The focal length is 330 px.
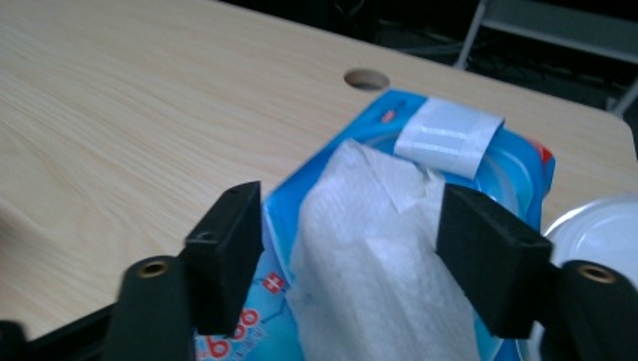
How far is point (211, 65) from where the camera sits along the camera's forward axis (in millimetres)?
356

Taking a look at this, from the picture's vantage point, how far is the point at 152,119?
0.936 feet

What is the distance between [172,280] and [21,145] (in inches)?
11.34

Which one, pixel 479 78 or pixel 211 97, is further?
pixel 479 78

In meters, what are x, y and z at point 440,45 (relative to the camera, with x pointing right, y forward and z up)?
(0.767, 2.059, 0.851)

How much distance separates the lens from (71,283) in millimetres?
179

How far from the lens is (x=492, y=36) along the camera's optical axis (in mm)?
1947

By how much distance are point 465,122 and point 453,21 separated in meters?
2.219

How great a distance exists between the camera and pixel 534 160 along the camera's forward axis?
0.518 ft

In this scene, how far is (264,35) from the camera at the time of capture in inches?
16.48

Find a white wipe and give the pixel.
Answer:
(369,248)

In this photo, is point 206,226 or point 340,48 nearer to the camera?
point 206,226

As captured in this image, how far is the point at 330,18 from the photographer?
157.8 centimetres

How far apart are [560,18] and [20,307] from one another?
197.2 centimetres

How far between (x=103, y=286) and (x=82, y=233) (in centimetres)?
4.4

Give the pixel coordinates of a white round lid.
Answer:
[601, 232]

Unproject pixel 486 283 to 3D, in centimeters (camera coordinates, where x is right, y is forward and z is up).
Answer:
(3.9, 7.6, -2.4)

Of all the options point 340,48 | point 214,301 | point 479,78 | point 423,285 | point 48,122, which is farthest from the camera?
point 340,48

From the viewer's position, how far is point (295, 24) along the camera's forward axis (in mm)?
447
